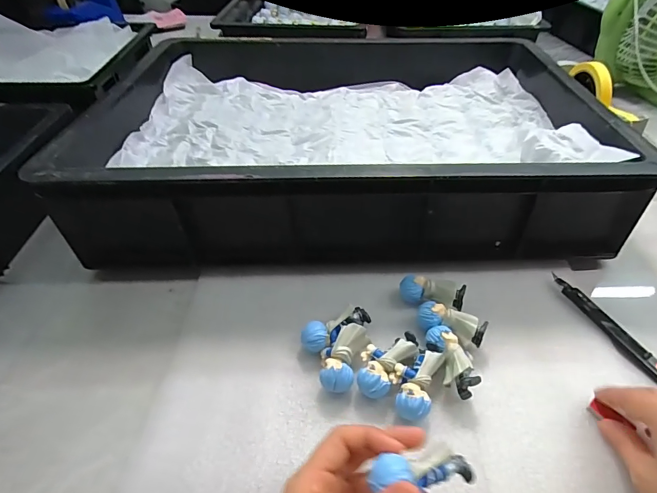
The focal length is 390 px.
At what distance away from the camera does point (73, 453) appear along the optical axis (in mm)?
322

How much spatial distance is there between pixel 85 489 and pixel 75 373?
0.347ft

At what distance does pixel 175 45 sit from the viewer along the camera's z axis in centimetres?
62.4

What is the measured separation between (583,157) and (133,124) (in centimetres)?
52.5

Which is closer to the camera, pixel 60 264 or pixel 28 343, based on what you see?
pixel 28 343

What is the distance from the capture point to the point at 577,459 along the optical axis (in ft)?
0.91

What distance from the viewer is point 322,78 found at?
0.72 m

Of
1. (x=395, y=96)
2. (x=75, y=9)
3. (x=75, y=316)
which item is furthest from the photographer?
(x=75, y=9)

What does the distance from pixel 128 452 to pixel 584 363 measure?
0.38m

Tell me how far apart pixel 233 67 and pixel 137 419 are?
0.55 meters

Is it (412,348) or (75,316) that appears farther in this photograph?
(75,316)

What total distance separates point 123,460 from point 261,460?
10.2 cm

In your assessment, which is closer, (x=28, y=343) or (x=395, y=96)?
(x=28, y=343)

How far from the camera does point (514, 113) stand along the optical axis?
1.794 feet

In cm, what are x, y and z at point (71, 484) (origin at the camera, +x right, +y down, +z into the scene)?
(-18.6, 17.4, 30.7)

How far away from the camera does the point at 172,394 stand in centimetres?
33.8

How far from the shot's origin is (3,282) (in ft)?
1.49

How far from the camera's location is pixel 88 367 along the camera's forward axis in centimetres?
37.4

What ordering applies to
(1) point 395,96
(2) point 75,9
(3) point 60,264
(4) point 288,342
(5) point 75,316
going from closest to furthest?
1. (4) point 288,342
2. (5) point 75,316
3. (3) point 60,264
4. (1) point 395,96
5. (2) point 75,9

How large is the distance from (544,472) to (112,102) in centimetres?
56.9

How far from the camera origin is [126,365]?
0.37 m

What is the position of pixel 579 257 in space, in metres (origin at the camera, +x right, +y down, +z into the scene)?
(0.284, 0.012, 0.419)

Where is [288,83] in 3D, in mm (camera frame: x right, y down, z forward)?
(-66, -283, 696)
